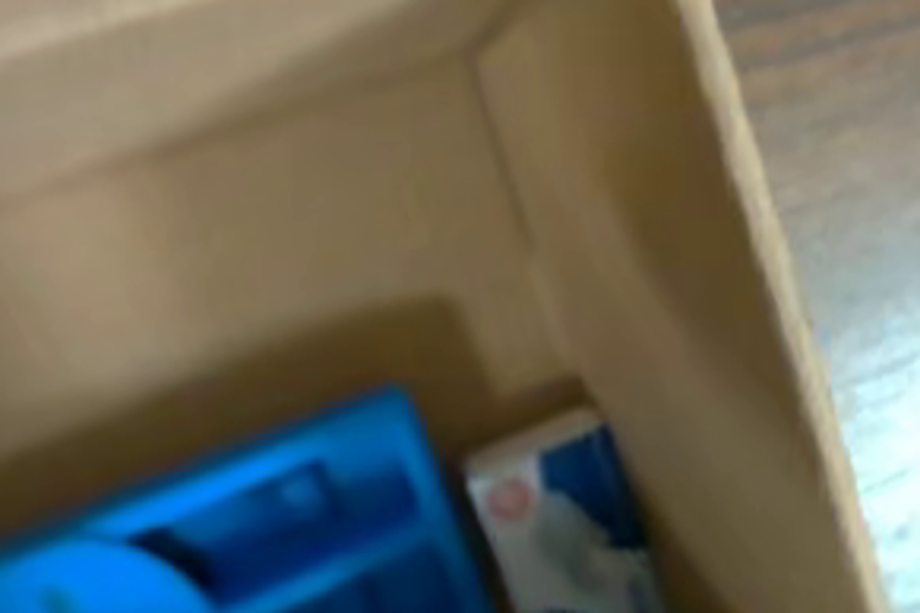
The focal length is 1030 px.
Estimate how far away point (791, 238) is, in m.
0.231
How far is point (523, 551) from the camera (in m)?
0.201
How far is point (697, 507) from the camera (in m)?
0.173
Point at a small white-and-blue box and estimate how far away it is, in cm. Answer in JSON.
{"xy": [548, 478], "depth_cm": 20.2}
